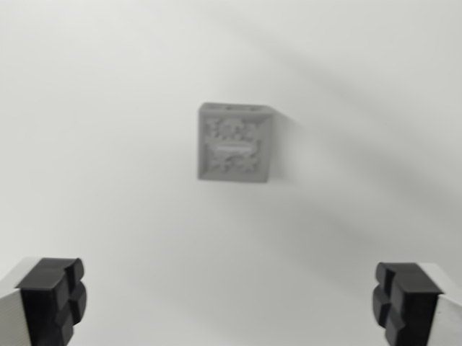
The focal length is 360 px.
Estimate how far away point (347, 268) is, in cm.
34.9
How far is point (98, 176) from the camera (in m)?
0.325
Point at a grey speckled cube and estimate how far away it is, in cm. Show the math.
Position in the image: (234, 131)
Edge pixels: (198, 141), (270, 144)
Span in the image = √((270 - 198)² + (144 - 141)²) = 72 px
True span ≈ 5.3 cm
Distance from the camera = focal length · true span / span in the image = 360 · 5.3 / 72 = 26.5 cm
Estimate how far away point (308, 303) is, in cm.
36.0
